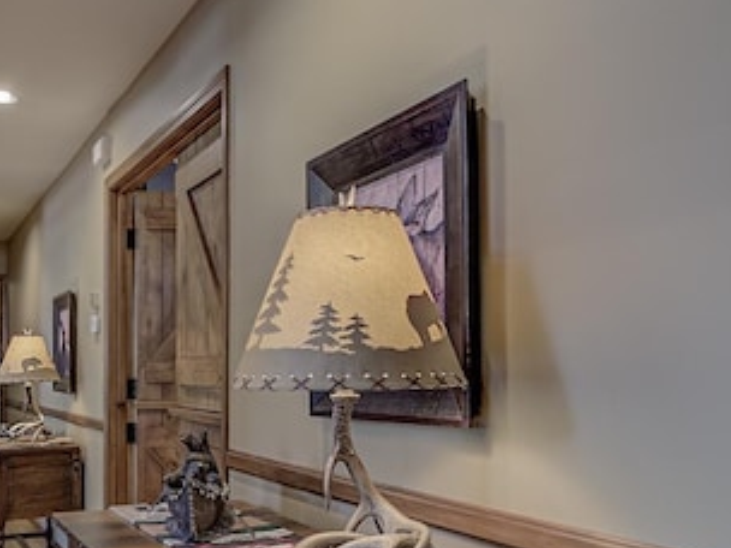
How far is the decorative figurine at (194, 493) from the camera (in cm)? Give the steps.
Edge pixels: (183, 436), (213, 534)
True size ≈ 22.2 cm
Size in the image = √((213 - 183)² + (534 - 436)²) = 102 px
Focal length ≈ 830 px
Depth = focal length · true size / size in the image = 830 · 22.2 / 102 = 180.6 cm
